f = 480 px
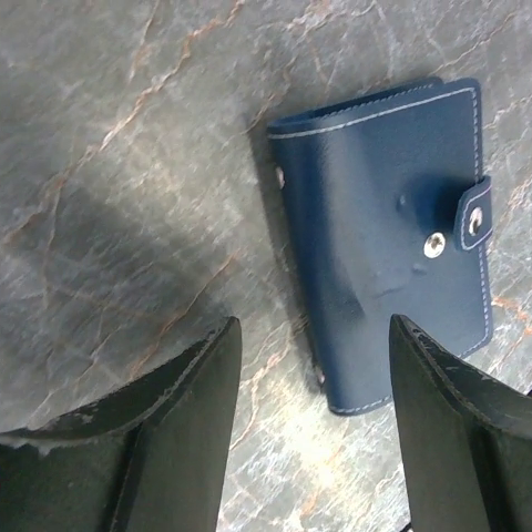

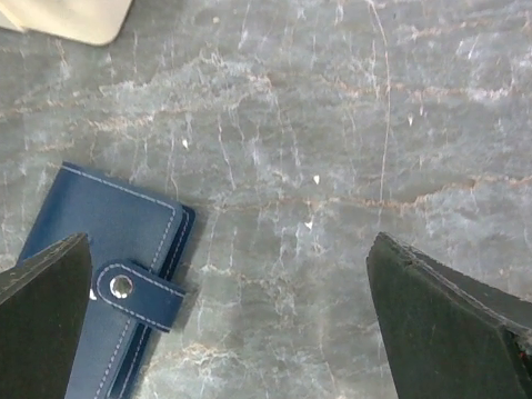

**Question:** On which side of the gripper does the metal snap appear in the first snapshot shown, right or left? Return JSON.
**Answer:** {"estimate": "right"}

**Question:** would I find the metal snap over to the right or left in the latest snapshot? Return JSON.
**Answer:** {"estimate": "left"}

